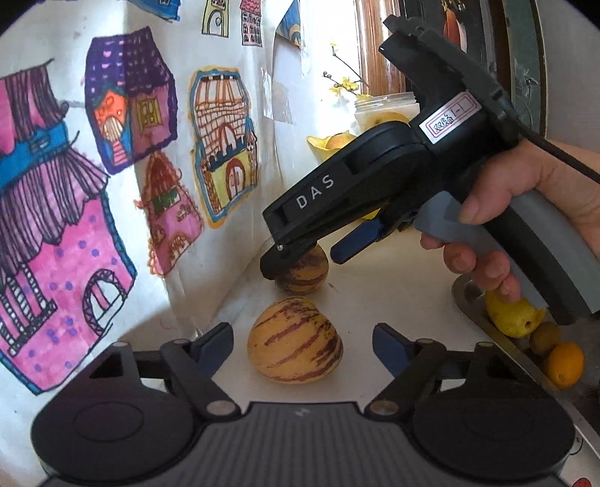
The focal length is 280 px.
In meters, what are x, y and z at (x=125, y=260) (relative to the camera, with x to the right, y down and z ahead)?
(-0.076, 0.000, 0.101)

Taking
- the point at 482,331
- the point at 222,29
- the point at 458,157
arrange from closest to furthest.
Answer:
1. the point at 458,157
2. the point at 222,29
3. the point at 482,331

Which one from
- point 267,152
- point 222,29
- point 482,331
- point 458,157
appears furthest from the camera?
point 267,152

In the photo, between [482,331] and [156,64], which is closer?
[156,64]

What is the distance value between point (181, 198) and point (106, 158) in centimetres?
5.2

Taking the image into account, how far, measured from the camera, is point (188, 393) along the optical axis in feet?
0.208

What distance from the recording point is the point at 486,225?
123 millimetres

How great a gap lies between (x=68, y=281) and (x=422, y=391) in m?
0.123

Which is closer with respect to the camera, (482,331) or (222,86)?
(222,86)

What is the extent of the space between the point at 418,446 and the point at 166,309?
12.3cm

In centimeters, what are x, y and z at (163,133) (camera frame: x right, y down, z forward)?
(-6.9, -6.3, 11.5)

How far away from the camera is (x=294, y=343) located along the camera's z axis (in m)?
0.140

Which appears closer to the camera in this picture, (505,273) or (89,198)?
(89,198)

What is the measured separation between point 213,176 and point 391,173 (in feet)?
0.348

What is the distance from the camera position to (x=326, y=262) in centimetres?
22.9

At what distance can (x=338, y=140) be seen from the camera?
320 mm

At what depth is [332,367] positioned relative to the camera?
147 millimetres

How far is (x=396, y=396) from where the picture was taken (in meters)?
0.063

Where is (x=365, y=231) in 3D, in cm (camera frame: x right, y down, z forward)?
(5.0, -2.3, 21.8)

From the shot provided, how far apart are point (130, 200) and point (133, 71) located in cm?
6.0

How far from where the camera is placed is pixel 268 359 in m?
0.141

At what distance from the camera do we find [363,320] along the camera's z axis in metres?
0.205

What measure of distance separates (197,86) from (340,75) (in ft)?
0.958
